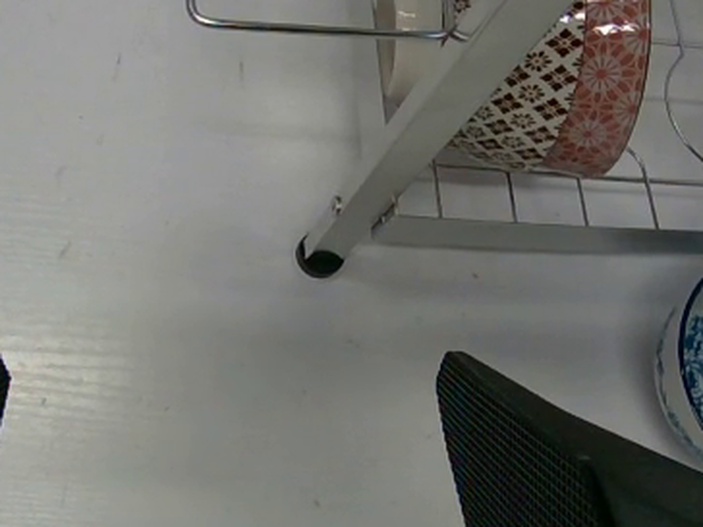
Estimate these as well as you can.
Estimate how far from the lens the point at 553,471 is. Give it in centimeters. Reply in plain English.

From the lens, the point at 553,471 is about 9.7cm away.

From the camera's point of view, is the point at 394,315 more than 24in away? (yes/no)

no

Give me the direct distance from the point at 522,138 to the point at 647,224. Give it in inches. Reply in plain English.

The actual distance between the point at 522,138 and the point at 647,224 is close to 6.6in.

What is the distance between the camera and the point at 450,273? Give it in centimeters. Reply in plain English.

The point at 450,273 lies at roughly 39.5cm from the camera.

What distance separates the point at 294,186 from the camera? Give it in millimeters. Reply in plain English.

The depth of the point at 294,186 is 384mm.

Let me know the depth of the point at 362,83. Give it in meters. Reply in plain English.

Measured from the camera, the point at 362,83 is 0.414m away.

